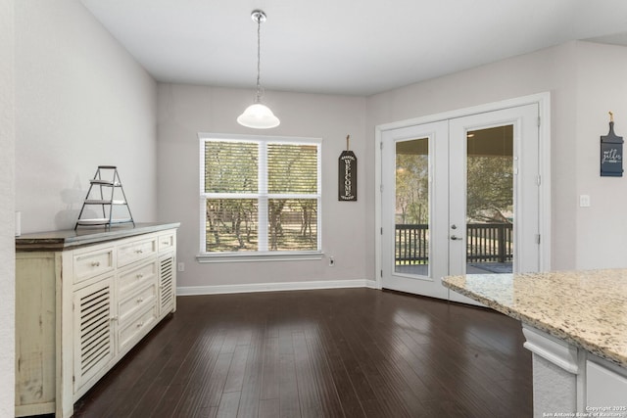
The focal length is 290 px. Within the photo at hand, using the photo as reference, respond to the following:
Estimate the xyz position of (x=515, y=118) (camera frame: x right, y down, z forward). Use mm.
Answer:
(2298, -1024, 3299)

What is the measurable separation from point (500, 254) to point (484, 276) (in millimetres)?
2767

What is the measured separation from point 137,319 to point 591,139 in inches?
184

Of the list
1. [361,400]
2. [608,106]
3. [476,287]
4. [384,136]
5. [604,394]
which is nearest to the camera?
[604,394]

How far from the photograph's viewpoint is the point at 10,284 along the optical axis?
0.73 meters

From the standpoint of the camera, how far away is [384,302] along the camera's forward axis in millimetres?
3678

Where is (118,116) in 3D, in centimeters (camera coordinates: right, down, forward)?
(-205, -97, 304)

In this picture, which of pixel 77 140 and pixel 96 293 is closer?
pixel 96 293

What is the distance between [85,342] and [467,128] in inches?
166

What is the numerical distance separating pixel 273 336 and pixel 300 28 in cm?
293

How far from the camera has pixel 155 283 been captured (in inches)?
111

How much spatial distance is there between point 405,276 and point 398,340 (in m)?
1.56

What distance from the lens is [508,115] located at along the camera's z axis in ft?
10.9

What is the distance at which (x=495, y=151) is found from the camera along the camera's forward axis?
346 cm

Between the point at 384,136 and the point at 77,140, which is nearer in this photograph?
the point at 77,140

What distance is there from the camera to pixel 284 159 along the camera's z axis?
4.23 m

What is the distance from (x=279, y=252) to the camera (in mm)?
4223

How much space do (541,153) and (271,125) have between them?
9.50 feet

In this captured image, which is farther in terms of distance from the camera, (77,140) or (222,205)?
(222,205)

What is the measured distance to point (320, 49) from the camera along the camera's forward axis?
3156 millimetres

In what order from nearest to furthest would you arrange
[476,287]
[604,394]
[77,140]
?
[604,394], [476,287], [77,140]

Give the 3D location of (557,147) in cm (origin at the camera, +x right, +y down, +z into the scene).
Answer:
(257, -65, 306)

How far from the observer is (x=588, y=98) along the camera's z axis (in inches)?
116
